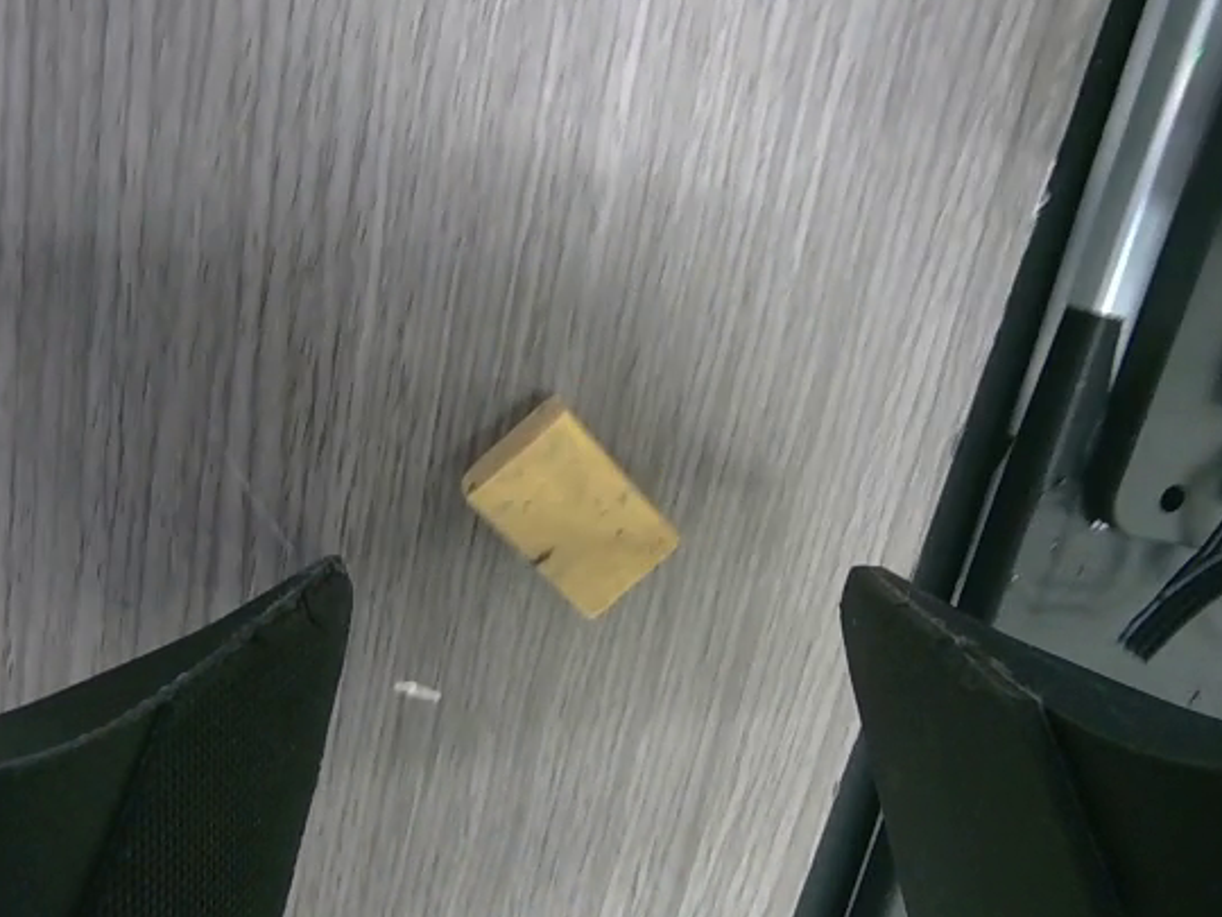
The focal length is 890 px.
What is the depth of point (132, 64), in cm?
12.5
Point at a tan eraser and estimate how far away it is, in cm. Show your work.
Location: (571, 506)
Opposite edges: (501, 437), (632, 585)
Span in the image = √((632 - 501)² + (585 - 437)²) = 198 px
Physical span ≈ 3.4 cm
Distance from the camera = focal length × physical span / span in the image = 890 × 3.4 / 198 = 15.3 cm
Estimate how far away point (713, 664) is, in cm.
18.1
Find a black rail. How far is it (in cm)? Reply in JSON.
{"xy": [1076, 374], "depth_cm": 18.2}
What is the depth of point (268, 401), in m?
0.14
